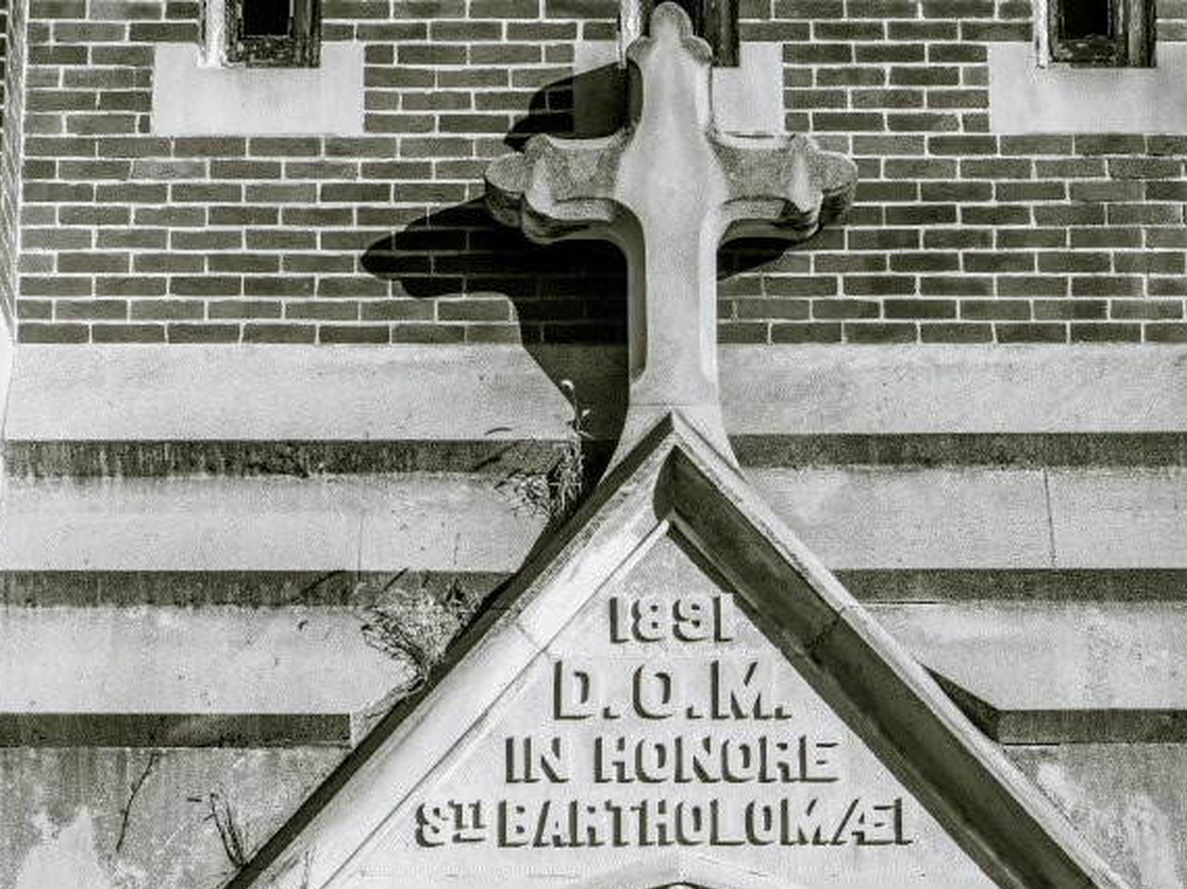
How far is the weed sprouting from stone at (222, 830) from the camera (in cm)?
1024.2
